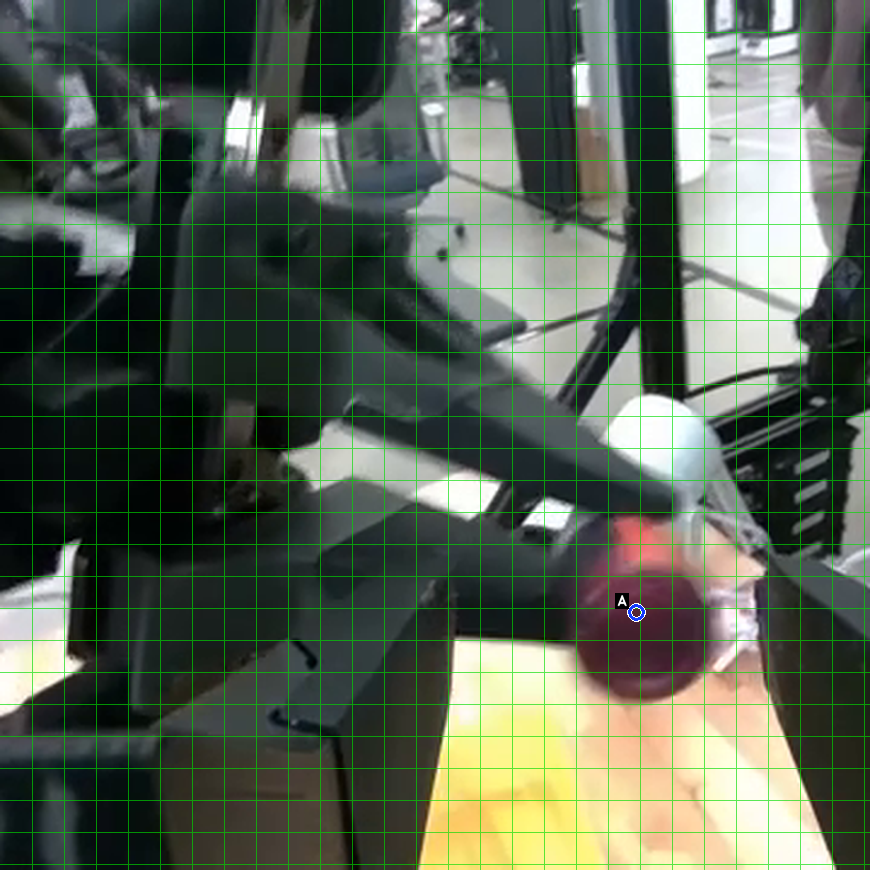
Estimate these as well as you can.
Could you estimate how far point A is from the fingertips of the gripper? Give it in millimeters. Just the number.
13

